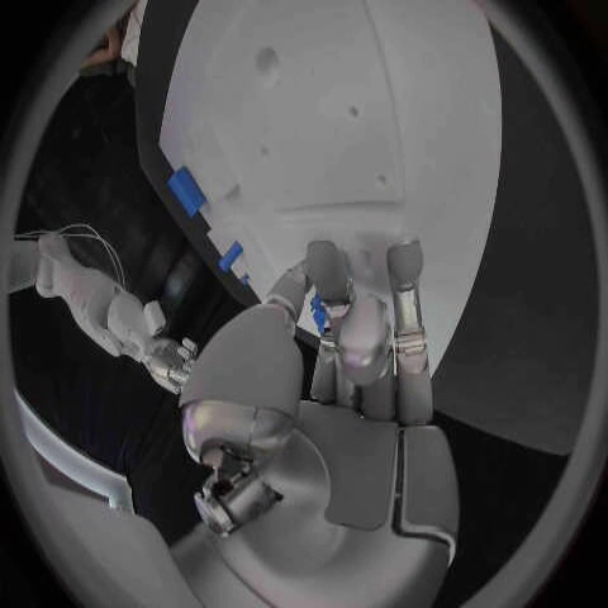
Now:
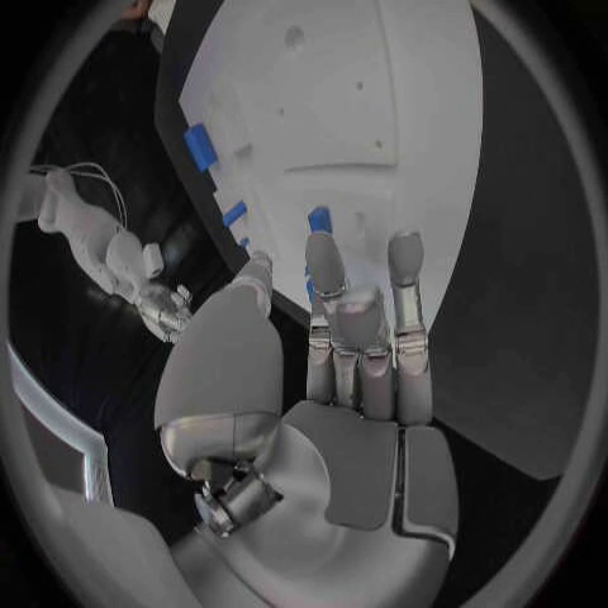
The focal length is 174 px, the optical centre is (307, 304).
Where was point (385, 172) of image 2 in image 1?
[391, 206]
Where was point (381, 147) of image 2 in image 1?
[385, 182]
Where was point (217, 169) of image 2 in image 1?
[207, 209]
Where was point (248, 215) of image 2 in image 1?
[246, 255]
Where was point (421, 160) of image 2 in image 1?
[430, 189]
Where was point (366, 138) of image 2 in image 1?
[368, 173]
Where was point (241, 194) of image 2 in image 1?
[235, 234]
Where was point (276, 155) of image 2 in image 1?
[268, 195]
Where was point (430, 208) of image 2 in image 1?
[441, 238]
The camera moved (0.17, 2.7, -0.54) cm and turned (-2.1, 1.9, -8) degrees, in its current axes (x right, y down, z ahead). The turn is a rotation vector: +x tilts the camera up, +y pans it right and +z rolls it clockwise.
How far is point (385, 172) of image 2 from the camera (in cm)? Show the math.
Match in image 1: (391, 206)
Lens distortion: too large to triangulate
Depth ~ 9.5 cm
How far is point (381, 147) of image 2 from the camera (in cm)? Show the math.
Match in image 1: (385, 182)
Lens distortion: too large to triangulate
Depth ~ 8.2 cm
